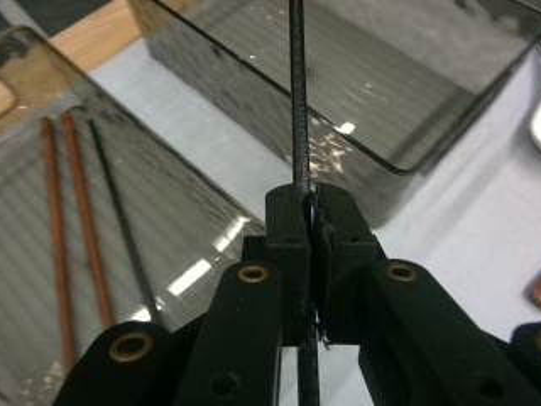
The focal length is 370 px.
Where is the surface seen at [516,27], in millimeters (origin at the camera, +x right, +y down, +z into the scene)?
(161, -115, 239)

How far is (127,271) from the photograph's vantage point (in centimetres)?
24.1

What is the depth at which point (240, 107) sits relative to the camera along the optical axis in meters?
0.265

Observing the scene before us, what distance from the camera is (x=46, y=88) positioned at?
0.914 feet

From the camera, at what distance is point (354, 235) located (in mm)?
81

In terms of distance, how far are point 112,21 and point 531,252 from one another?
427 millimetres

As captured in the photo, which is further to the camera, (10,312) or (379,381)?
(10,312)

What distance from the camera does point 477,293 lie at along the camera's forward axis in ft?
0.740

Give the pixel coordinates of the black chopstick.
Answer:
[296, 102]

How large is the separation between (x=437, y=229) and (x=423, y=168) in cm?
7.7

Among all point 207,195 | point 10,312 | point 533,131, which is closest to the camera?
point 207,195

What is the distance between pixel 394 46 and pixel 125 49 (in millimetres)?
240

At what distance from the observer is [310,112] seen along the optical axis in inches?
7.87

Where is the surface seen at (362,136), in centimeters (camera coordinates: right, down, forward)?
(7.0, -5.1, 28.0)

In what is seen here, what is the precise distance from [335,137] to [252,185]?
87 mm

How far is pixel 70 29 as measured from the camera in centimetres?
37.9

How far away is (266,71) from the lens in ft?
1.025

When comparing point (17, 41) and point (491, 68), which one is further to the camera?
point (491, 68)
